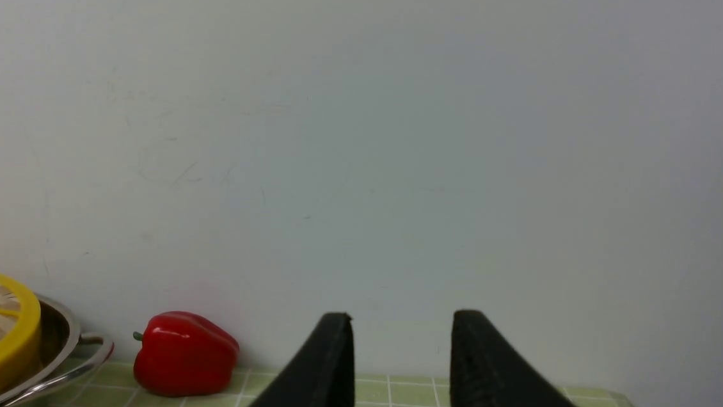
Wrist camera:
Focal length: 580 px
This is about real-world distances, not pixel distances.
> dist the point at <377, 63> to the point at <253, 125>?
12.7 centimetres.
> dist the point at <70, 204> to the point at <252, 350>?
22.1 centimetres.
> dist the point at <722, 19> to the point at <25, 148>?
63.6 centimetres.
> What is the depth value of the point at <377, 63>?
51.6 centimetres.
